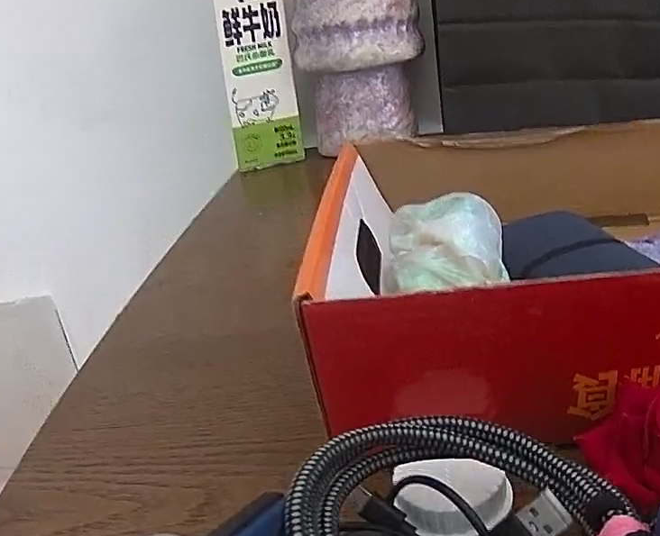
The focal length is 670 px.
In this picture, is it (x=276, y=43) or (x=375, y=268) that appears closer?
(x=375, y=268)

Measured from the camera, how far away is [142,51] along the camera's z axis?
0.783 m

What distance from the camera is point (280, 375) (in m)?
0.321

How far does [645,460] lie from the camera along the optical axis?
7.13 inches

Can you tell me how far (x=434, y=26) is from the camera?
2.231 ft

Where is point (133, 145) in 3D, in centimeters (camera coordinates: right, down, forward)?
(-25.5, -15.8, 83.2)

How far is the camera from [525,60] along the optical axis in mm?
627

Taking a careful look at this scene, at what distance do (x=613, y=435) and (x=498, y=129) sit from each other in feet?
1.663

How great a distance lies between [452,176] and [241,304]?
0.154 m

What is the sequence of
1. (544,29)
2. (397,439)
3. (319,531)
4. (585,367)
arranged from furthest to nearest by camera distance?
(544,29)
(585,367)
(397,439)
(319,531)

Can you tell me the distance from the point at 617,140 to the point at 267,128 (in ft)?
1.306

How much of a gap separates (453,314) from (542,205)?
0.245 metres

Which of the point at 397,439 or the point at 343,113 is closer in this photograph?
the point at 397,439

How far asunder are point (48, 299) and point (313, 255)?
80.4 cm

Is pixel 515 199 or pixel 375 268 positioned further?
pixel 515 199

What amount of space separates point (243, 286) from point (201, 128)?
0.435 metres

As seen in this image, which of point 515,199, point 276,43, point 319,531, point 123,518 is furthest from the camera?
point 276,43

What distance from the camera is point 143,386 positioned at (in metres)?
0.336

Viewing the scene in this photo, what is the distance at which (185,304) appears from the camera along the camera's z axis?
0.421 m

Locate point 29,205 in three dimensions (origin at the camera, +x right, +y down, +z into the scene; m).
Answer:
(-0.428, -0.094, 0.884)

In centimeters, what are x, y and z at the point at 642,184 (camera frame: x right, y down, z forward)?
(20.4, -5.9, 41.0)

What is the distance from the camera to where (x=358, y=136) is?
0.682 meters

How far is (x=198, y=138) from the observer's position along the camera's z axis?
0.818 m
